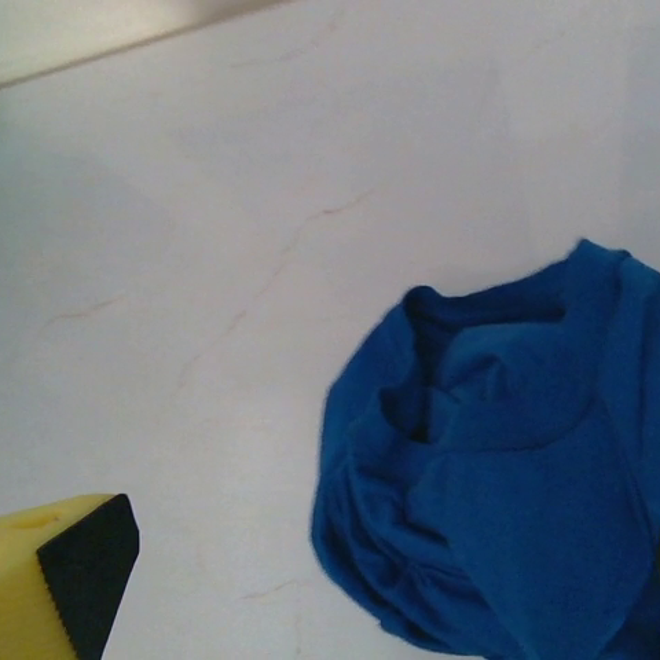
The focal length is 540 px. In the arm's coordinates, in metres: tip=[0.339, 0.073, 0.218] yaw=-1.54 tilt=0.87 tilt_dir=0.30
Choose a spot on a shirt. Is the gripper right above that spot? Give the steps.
Shirt: pixel (557, 454)
Where the gripper would land: (496, 530)
Error right in the picture ≈ 0.025 m
Error up in the picture ≈ 0.027 m
Picture right, in the arm's axes = (cos(yaw), sin(yaw)) = (cos(-1.54), sin(-1.54)) = (0.031, -1.000)
Picture up, in the arm's axes = (-sin(yaw), cos(yaw)) = (1.000, 0.031)
Move = error right × picture right + error up × picture up = 0.025 × (0.031, -1.000) + 0.027 × (1.000, 0.031) = (0.028, -0.024) m
Target = tip + move = (0.339, 0.073) + (0.028, -0.024) = (0.367, 0.049) m
Distance to move = √(0.028² + (-0.024)²) = 0.037 m
Lined up (within 0.02 m)? 0.037 ≥ 0.02, so no
